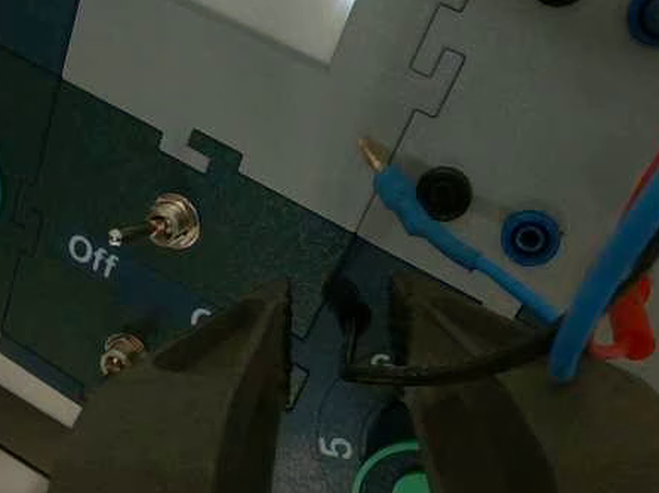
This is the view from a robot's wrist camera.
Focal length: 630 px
- When adding a border on one side to centre the blue socket seen at [527, 234], which side gets the border, right or left? Answer in JSON.
- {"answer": "right"}
- Which side edge, right or left, would the empty black socket seen at [445, 193] leave the frame through if it took the shortest horizontal path out? Answer in JSON.
- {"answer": "right"}
- Would a gripper nudging the empty black socket seen at [445, 193] straight to the image's vertical midline push it left or right? Answer in JSON.
- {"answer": "left"}
- Which side, right or left, should the arm veer to avoid clipping the blue socket seen at [527, 234]? Answer in JSON.
- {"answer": "left"}
